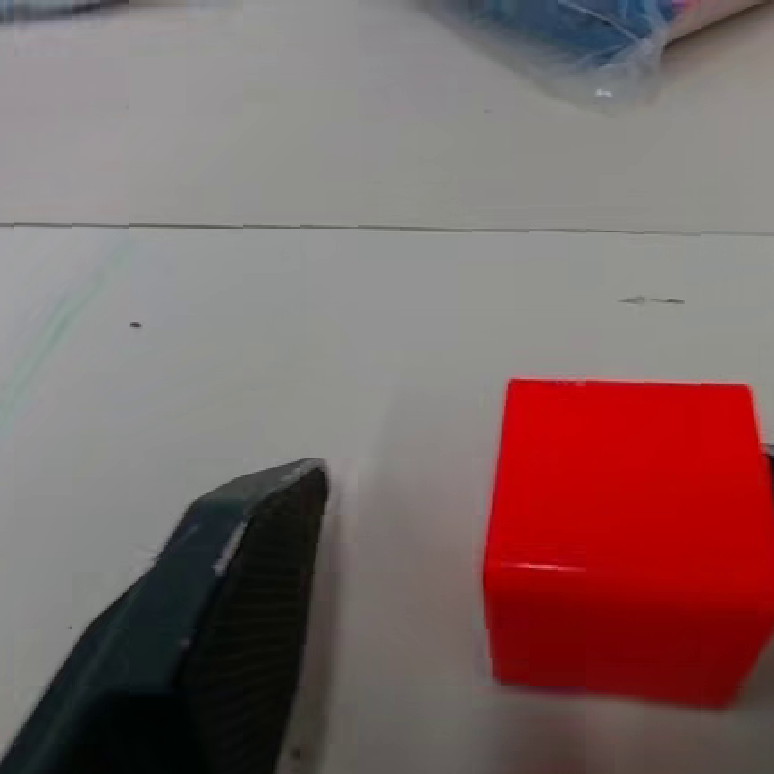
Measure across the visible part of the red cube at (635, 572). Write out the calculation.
Real span ≈ 3.8 cm
Edges: (632, 693), (641, 382)
Apparent span = sqrt((641 - 632)^2 + (693 - 382)^2) = 311 px
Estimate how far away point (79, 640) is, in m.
0.062
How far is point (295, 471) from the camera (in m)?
0.089
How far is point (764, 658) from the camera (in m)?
0.091
